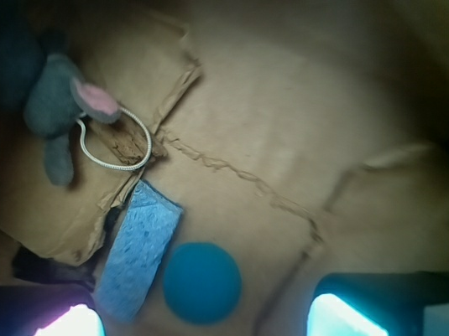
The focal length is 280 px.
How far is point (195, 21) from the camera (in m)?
0.147
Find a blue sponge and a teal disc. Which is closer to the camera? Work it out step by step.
Blue sponge: pixel (137, 248), depth ≈ 14.0 cm
Teal disc: pixel (203, 282), depth ≈ 16.1 cm
Depths: 14.0 < 16.1
Closer: blue sponge
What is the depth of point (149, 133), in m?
0.147
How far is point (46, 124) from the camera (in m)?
0.127
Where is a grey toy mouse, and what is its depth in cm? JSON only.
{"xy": [60, 97], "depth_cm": 12.2}
